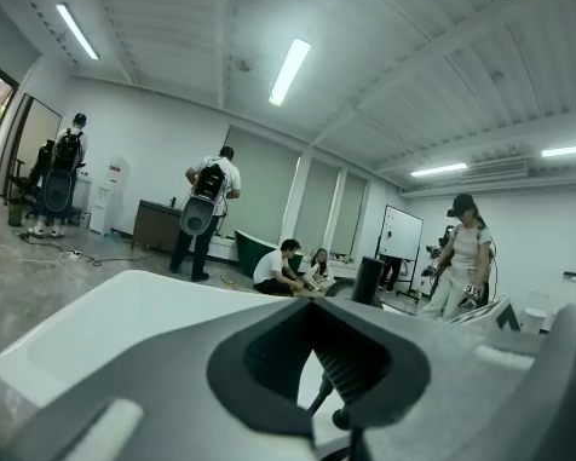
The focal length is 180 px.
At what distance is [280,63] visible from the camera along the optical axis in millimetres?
1828

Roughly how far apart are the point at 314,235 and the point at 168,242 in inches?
112.34

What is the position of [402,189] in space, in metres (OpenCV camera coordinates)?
(3.276, -1.130, 4.525)

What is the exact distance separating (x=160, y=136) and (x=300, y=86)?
2.765 metres

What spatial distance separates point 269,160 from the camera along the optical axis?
11.880ft

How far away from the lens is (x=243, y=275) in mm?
3040

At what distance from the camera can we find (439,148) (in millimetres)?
2391

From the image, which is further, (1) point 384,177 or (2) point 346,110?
(1) point 384,177

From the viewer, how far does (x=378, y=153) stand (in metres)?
3.472

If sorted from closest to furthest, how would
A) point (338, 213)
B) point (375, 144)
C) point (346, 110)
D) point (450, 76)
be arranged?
1. point (450, 76)
2. point (346, 110)
3. point (375, 144)
4. point (338, 213)

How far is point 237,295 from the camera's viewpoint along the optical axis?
0.946m

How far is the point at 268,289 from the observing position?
249.3 cm

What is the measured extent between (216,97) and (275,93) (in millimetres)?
1606

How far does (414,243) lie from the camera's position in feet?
10.809

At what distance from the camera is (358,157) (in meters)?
3.895

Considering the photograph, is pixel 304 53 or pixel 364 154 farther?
pixel 364 154

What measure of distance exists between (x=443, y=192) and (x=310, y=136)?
346.6cm

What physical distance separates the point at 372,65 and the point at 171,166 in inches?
142.79

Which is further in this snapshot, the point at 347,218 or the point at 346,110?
the point at 347,218

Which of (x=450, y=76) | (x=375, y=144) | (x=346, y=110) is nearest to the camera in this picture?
(x=450, y=76)

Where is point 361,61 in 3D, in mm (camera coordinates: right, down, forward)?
(805, -1946, 1459)

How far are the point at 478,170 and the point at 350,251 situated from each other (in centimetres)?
344.7

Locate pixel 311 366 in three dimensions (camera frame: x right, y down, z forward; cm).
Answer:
(7.3, 49.3, 59.0)
